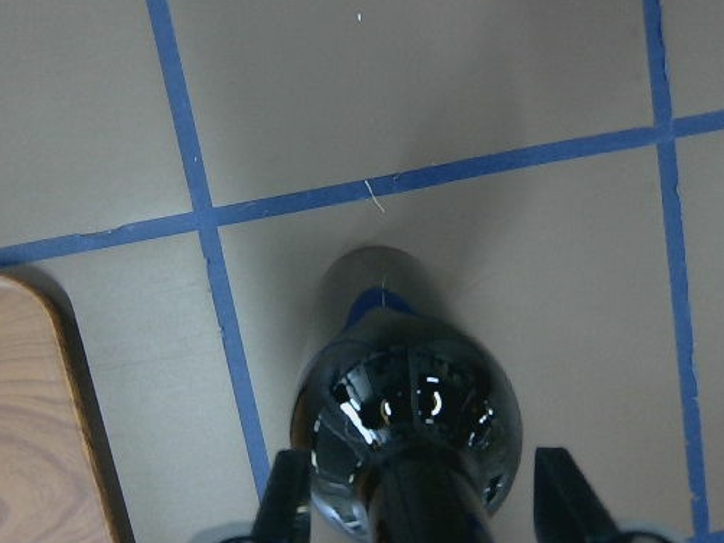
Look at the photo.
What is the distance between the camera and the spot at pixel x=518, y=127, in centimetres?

Roughly 33.9 centimetres.

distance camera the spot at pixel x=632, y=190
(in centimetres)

Roughly 34.8 centimetres.

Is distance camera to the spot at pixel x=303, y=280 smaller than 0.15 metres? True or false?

False.

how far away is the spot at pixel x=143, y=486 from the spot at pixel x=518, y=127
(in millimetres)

Roughly 280 millimetres.

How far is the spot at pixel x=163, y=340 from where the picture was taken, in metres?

Roughly 0.357 metres.

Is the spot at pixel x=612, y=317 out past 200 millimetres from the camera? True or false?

True.

